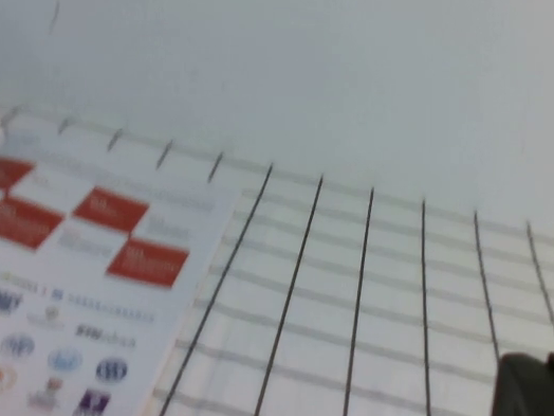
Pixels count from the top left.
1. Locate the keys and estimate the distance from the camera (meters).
No keys in view
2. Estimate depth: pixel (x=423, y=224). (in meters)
Roughly 0.560 m
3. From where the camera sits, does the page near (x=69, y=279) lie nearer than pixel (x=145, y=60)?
Yes
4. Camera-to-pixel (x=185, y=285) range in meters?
Roughly 0.430 m
